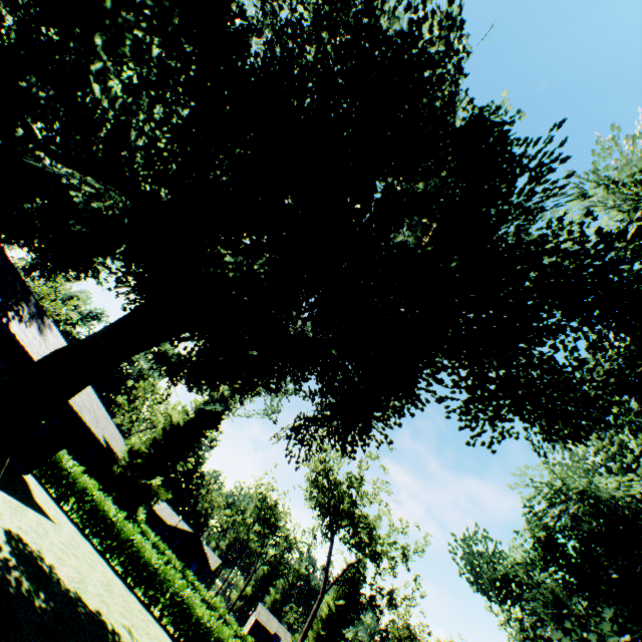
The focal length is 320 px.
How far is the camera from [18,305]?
15.4 m

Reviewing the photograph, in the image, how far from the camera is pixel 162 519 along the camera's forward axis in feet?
215

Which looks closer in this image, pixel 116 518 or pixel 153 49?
pixel 153 49

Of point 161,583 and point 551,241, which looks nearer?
point 551,241

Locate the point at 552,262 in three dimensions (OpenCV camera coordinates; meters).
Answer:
(8.96, -2.27, 12.44)

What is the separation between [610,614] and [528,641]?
1363 centimetres

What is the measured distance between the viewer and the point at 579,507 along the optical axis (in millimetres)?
18234

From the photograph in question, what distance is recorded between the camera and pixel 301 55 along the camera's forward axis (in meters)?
14.1

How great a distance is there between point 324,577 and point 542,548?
852 inches

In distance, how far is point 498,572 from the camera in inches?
799

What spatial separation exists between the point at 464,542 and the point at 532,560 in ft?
13.7

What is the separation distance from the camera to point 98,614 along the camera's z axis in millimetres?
10930

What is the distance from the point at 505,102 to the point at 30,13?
17847mm

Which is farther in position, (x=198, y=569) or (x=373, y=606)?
(x=198, y=569)

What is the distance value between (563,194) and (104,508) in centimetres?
3089

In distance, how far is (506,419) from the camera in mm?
12828

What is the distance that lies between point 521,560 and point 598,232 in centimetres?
2106

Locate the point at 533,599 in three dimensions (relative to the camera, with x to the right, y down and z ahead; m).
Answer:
(11.59, 15.20, 17.53)

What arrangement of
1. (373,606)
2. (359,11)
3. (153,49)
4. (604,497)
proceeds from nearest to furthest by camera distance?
(153,49)
(359,11)
(604,497)
(373,606)

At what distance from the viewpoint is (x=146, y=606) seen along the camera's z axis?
18203 millimetres

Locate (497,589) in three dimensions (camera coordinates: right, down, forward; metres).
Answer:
(11.17, 17.02, 20.36)

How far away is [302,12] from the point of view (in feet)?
54.4

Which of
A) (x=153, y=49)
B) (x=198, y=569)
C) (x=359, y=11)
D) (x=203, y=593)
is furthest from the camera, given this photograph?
(x=198, y=569)
